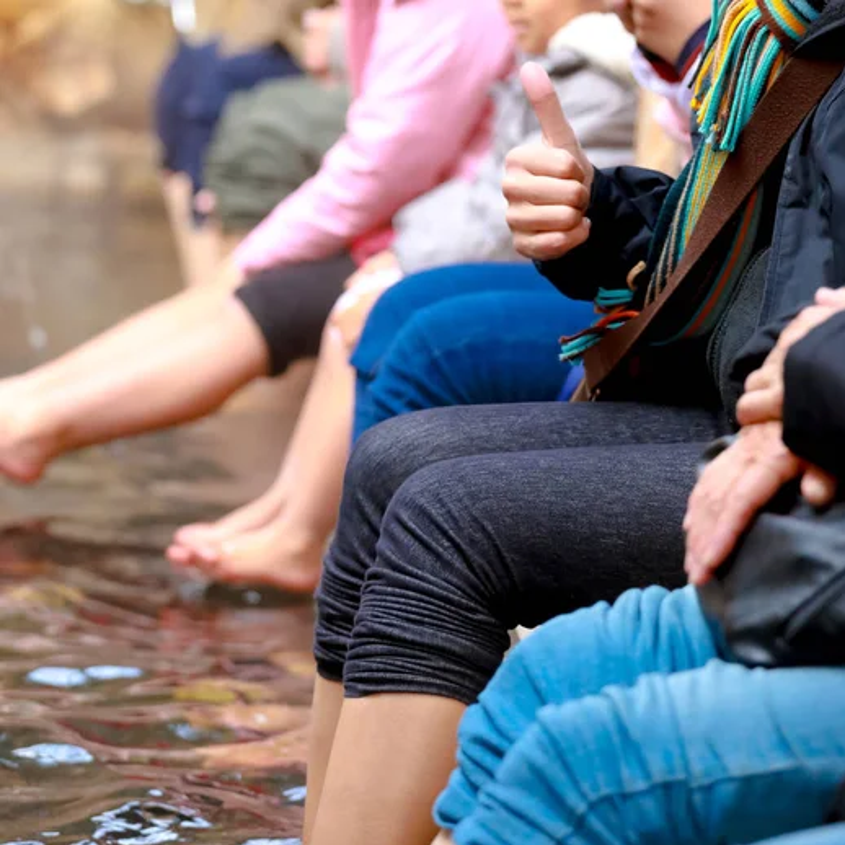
> Looking at this photo, what's the depth of the black handbag at 822,584? (in m) Return JSON.
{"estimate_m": 2.16}
> Looking at this photo, what's the depth of the point at 793,279? (in m) Return JSON.
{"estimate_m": 2.64}
> Looking at this photo, what's the depth of the point at 478,490? (in m) Return JSON.
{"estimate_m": 2.67}
> Looking at this photo, what's the depth of the black bag strap at 723,198? (in m) Return JSON.
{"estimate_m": 2.89}
> Looking at this photo, what's the depth of the point at 612,787? (in m) Return JSON.
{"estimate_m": 2.18}
> Looking at this photo, what's the depth of the point at 111,659? (in m) Return JSON.
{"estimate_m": 4.33}
> If I drew a straight line from the black handbag at 822,584 to the black bag strap at 723,198, how long would it be? (in m) Return JSON.
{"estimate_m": 0.84}
